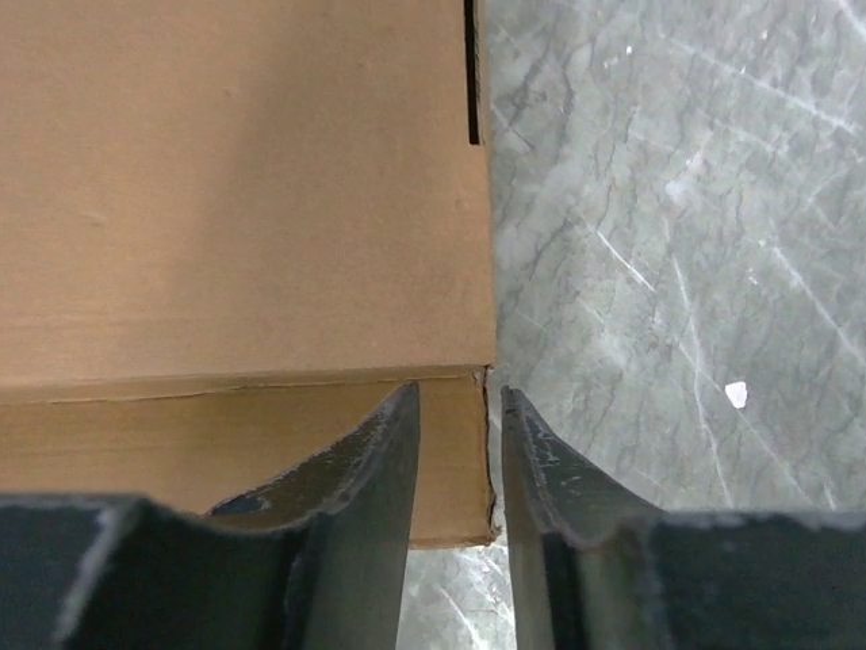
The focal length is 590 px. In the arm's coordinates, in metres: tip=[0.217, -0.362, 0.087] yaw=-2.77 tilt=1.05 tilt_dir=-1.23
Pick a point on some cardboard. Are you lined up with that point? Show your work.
Cardboard: at (200, 183)
Spot straight below the gripper: (458, 403)
Gap right in the image ≈ -0.071 m
Gap up in the image ≈ 0.057 m
Image right, in the arm's axes = (cos(yaw), sin(yaw)) = (cos(-2.77), sin(-2.77)) = (-0.932, -0.363)
Image up, in the arm's axes = (-sin(yaw), cos(yaw)) = (0.363, -0.932)
Move = gap right * image right + gap up * image up = -0.071 * (-0.932, -0.363) + 0.057 * (0.363, -0.932) = (0.087, -0.027) m
New position = tip + move = (0.217, -0.362) + (0.087, -0.027) = (0.304, -0.389) m
Length of the move = sqrt(0.087^2 + (-0.027)^2) = 0.091 m
Lined up (within 0.02 m)? 0.091 >= 0.02, so no
